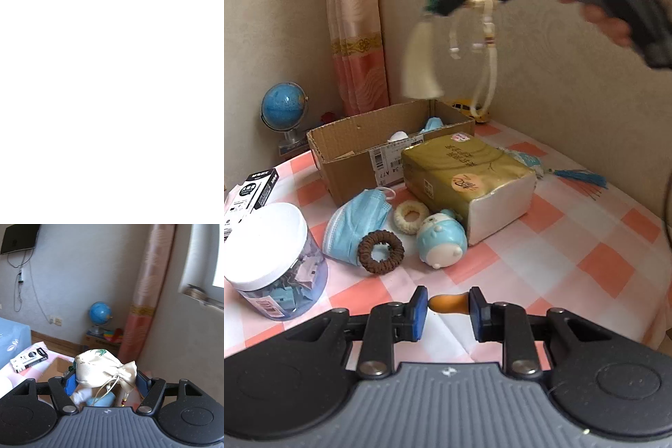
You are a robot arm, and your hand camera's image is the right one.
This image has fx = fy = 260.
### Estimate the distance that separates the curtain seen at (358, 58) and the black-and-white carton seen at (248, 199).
Looks like 648 mm.

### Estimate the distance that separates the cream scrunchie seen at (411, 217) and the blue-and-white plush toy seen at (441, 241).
Looks like 91 mm.

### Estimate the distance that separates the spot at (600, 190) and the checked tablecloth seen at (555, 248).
Looks like 157 mm.

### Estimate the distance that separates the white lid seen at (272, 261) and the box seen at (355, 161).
Looks like 161 mm.

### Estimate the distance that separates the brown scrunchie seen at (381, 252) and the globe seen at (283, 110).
Looks like 940 mm.

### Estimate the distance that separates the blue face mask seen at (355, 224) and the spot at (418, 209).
Looks like 76 mm.

